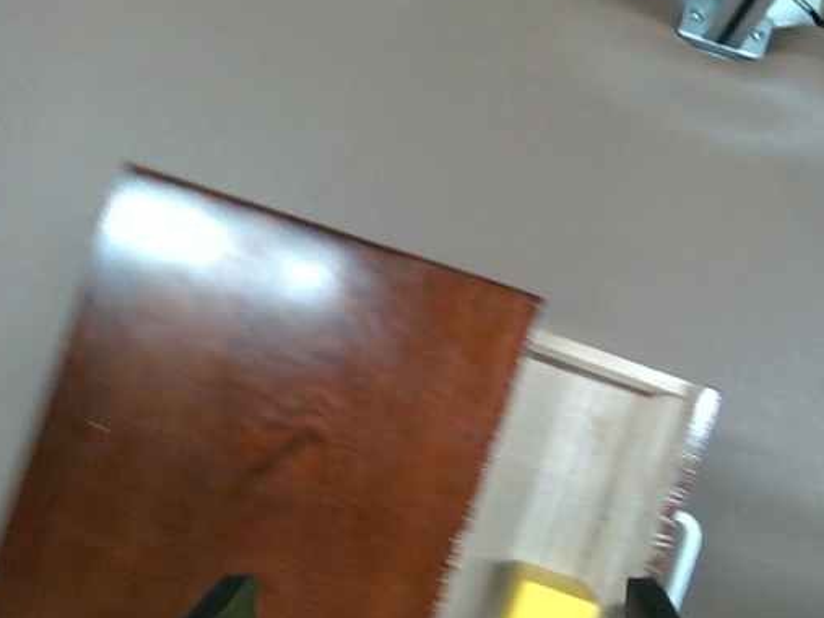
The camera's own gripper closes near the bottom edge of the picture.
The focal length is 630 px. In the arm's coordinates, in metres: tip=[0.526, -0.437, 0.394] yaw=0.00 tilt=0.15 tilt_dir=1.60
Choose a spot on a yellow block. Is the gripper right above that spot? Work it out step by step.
Yellow block: pixel (551, 612)
Going straight down, the gripper lands at: (464, 505)
Offset right in the image ≈ 0.053 m
Offset up in the image ≈ -0.076 m
Image right, in the arm's axes = (cos(yaw), sin(yaw)) = (cos(0.00), sin(0.00)) = (1.000, 0.000)
Image up, in the arm's axes = (-sin(yaw), cos(yaw)) = (0.000, 1.000)
Move = offset right × image right + offset up × image up = 0.053 × (1.000, 0.000) + (-0.076) × (0.000, 1.000) = (0.053, -0.076) m
New position = tip + move = (0.526, -0.437) + (0.053, -0.076) = (0.579, -0.513) m
Distance to move = √(0.053² + (-0.076)²) = 0.093 m
Lined up (within 0.02 m)? 0.093 ≥ 0.02, so no
